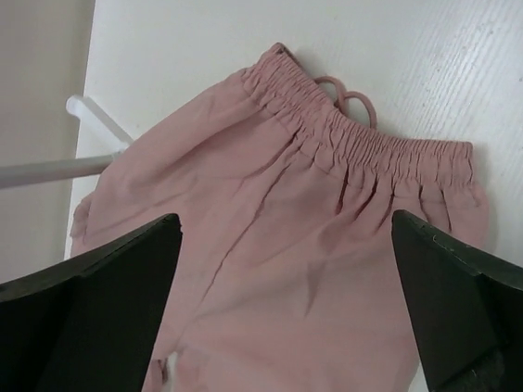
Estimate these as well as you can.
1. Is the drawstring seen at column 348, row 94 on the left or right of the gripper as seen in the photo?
For the drawstring seen at column 348, row 94, it's right.
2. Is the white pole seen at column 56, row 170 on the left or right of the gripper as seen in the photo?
For the white pole seen at column 56, row 170, it's left.
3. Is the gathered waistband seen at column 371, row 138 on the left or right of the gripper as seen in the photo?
For the gathered waistband seen at column 371, row 138, it's right.
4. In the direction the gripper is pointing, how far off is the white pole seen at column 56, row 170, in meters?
I'd say 0.19 meters.
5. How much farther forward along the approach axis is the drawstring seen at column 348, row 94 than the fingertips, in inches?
7 inches or so.
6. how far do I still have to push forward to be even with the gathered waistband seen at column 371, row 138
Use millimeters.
128 millimeters ahead.
